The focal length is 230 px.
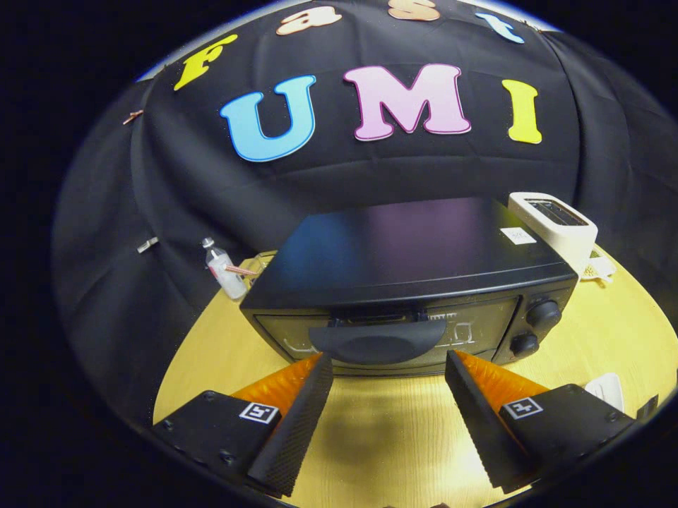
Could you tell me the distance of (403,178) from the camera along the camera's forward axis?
648 mm

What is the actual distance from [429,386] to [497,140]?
0.787 metres

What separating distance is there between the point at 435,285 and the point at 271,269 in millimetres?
168

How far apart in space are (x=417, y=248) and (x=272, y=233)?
0.637 metres

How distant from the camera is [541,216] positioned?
0.272 metres

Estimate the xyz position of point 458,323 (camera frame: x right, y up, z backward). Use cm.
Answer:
(9.6, -6.6, -16.3)

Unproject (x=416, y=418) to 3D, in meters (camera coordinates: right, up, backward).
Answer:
(0.078, -0.221, -0.193)

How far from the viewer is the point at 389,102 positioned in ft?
1.727

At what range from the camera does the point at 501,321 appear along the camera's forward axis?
0.156 m

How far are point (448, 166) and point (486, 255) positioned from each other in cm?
56.8

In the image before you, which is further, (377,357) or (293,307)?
(293,307)

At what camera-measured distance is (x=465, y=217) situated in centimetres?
24.7

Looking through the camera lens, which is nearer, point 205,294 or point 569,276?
point 569,276

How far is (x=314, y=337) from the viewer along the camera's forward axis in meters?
0.164

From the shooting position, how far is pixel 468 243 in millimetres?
197

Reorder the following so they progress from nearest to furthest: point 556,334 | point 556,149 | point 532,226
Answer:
point 556,334, point 532,226, point 556,149

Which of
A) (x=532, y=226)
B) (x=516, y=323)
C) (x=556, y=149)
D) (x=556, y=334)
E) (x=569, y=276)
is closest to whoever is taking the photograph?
(x=569, y=276)

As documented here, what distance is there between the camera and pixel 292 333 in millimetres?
205

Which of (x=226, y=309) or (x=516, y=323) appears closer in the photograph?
(x=516, y=323)

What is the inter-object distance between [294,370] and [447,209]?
0.276 metres

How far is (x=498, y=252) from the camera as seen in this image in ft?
0.564

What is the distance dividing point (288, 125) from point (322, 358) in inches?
27.90

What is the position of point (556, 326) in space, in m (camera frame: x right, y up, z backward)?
(0.326, -0.128, -0.219)
